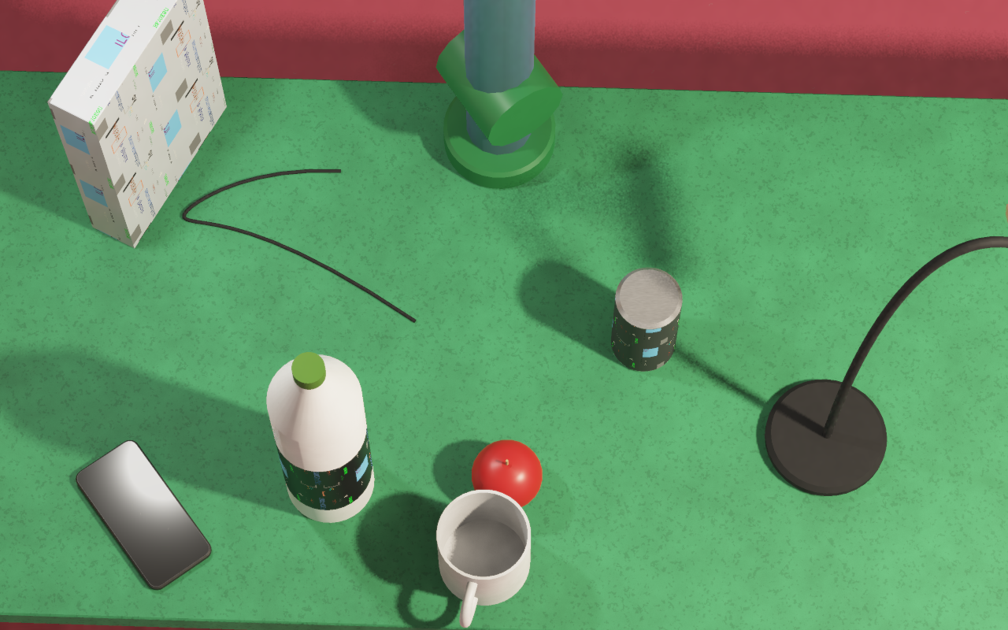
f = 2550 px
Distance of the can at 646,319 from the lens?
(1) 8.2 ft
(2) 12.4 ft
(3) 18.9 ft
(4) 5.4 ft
(1) 8.2 ft
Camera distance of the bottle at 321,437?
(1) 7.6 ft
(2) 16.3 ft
(1) 7.6 ft
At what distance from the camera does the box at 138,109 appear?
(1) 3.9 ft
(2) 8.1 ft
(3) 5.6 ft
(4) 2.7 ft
(2) 8.1 ft
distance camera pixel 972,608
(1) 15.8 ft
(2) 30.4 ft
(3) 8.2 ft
(3) 8.2 ft
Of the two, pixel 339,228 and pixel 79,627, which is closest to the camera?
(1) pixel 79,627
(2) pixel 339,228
(2) pixel 339,228
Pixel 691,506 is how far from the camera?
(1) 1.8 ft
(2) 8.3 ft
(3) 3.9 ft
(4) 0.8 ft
(2) 8.3 ft
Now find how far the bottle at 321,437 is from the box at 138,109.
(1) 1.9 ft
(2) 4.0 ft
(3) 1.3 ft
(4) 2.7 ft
(3) 1.3 ft
